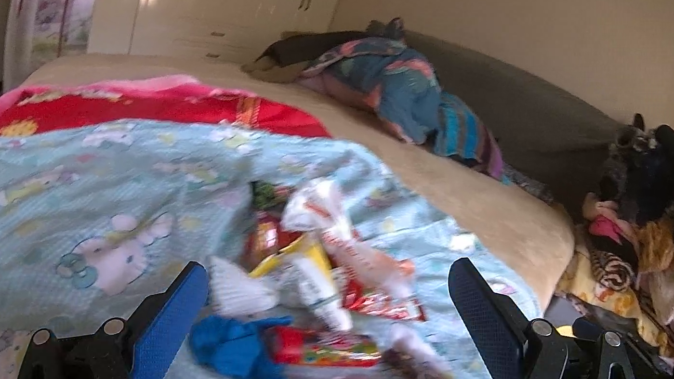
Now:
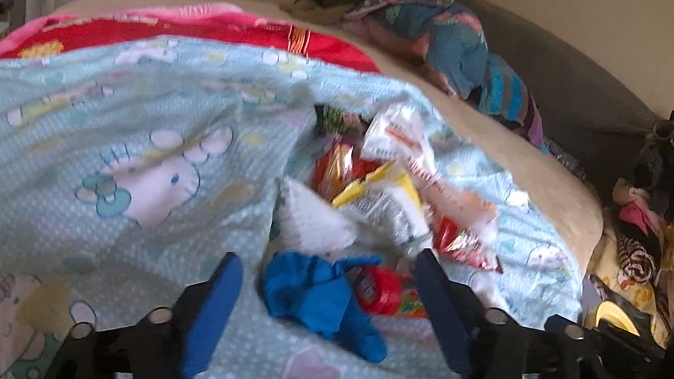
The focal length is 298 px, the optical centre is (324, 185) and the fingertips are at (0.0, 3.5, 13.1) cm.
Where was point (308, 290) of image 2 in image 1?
[222, 344]
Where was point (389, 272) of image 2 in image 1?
[294, 330]
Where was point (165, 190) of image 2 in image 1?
[123, 268]
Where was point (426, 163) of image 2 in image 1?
[340, 231]
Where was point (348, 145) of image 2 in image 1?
[273, 220]
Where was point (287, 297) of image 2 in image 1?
[208, 349]
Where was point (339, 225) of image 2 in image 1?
[260, 292]
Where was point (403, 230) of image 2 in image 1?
[310, 294]
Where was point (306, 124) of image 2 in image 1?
[240, 202]
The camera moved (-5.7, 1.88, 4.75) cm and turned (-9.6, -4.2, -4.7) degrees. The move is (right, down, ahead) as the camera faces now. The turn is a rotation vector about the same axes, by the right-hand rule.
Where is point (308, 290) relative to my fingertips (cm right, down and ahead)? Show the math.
Match in image 1: (222, 344)
Lens distortion: too large to triangulate
Depth by eye ≈ 15.3 cm
Right of the camera ≈ -0.9 cm
Down from the camera ≈ 5.6 cm
From the fingertips = (right, down, depth) − fingertips = (-0.9, 5.6, 15.3) − (0.0, 3.5, 13.1) = (-0.9, 2.1, 2.2) cm
If I closed now, would that point be between the fingertips? no
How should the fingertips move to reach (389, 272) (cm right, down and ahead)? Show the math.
Match in image 1: (294, 330)
Lens distortion: too large to triangulate
Depth by eye ≈ 18.0 cm
Right of the camera ≈ 4.1 cm
Down from the camera ≈ 5.5 cm
From the fingertips = (right, down, depth) − fingertips = (4.1, 5.5, 18.0) − (0.0, 3.5, 13.1) = (4.1, 2.0, 4.9) cm
If I closed now, would that point be between the fingertips? no
